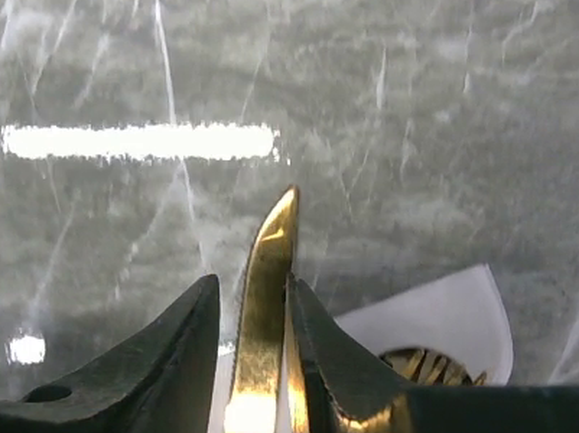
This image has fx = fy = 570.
Q: Let me know the depth of pixel (74, 381). (Unit: inches)
A: 3.2 in.
Q: Let me know the depth of pixel (547, 202). (Unit: inches)
A: 6.6 in.
Q: Let me know the depth of pixel (513, 130). (Unit: inches)
A: 6.6 in.
Q: Let me know the depth of pixel (246, 165). (Unit: inches)
A: 7.0 in.
Q: Let me know the depth of pixel (147, 423). (Unit: inches)
A: 2.9 in.
Q: Let me know the depth of pixel (171, 319). (Unit: inches)
A: 4.4 in.
Q: Can you estimate how far pixel (51, 351) is from pixel (74, 381), in inches?
A: 4.9 in.
Q: From where this photo was taken, how far away is pixel (51, 351), in inches?
A: 7.6 in.
